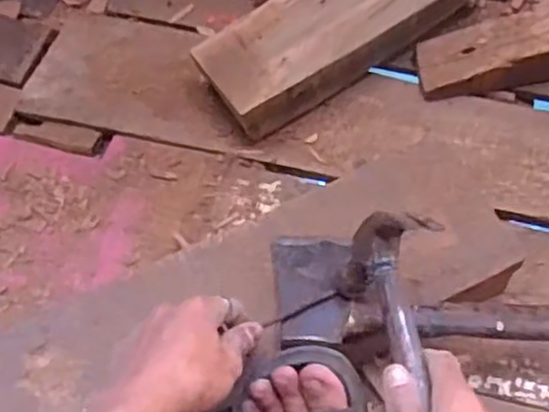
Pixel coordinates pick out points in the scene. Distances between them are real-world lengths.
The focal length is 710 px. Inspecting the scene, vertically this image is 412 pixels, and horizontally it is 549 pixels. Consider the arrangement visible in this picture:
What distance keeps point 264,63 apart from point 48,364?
34.1 centimetres

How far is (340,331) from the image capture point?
57.3cm

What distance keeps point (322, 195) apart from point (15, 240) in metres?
0.333

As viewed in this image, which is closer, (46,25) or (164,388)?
(164,388)

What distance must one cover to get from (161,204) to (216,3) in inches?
10.68

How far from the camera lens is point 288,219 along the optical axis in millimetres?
646

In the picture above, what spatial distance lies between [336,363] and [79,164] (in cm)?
38.5

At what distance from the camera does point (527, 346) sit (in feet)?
2.130

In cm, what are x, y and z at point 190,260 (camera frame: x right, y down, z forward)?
(-7.3, 4.7, 63.8)

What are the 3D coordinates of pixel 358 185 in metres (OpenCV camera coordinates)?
(0.079, -0.019, 0.650)

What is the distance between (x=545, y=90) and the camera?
2.472 ft

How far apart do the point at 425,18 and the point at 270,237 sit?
0.313 meters

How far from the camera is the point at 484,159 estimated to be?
73.1 centimetres

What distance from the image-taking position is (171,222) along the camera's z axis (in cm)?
75.1

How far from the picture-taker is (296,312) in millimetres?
583

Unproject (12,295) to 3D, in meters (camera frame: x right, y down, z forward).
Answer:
(-0.259, 0.088, 0.738)

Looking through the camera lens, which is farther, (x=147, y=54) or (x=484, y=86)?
(x=147, y=54)

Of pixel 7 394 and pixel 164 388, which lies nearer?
pixel 164 388

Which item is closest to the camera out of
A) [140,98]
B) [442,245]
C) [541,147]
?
[442,245]

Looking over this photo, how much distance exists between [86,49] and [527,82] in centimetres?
50.8

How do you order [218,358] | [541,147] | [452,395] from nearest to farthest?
[452,395] → [218,358] → [541,147]

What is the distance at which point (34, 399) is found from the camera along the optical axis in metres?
0.611

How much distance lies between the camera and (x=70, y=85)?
824 millimetres
